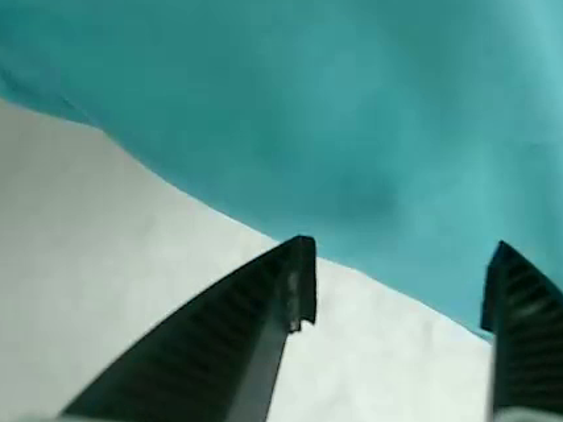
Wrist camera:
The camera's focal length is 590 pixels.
**distance camera point [410, 271]
A rough figure will do.**
7 inches.

**From where this photo was taken, how far away is point [380, 189]? A rough figure will do.**
I'd say 7 inches.

**Give me the depth of point [41, 394]. A rough figure will do.**
It's about 9 inches away.

**Compare point [154, 359] with point [69, 285]: which one is closer to the camera?**
Point [154, 359], it seems.

**How far is it from point [228, 234] over to point [410, 271]? A rough figure will do.**
Around 2 inches.

**How much distance separates the camera from point [228, 234]? A rough figure will do.**
The depth is 7 inches.

**distance from point [380, 189] to point [56, 241]? A rough figure will do.**
roughly 4 inches

